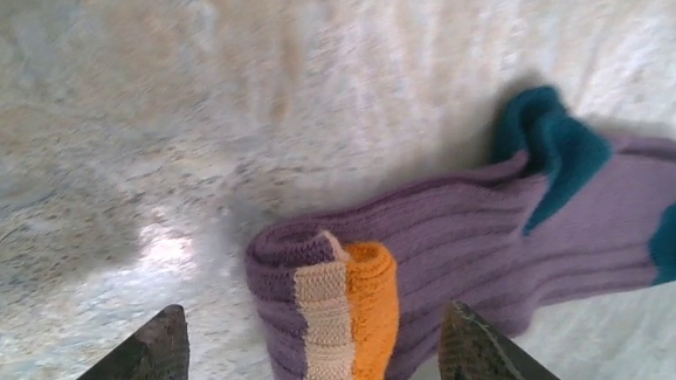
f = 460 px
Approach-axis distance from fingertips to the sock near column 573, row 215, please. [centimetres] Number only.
10.1
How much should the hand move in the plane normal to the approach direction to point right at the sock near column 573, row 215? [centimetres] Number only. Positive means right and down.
[11.6, 3.7]
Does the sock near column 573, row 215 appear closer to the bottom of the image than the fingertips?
no
